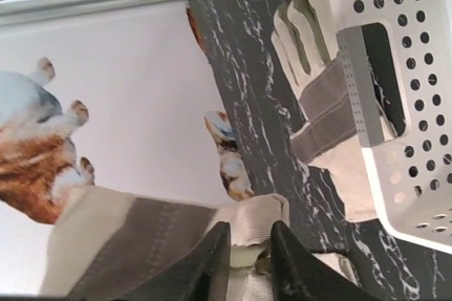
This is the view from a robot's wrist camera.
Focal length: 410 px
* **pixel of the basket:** 422,58
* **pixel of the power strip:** power strip not visible
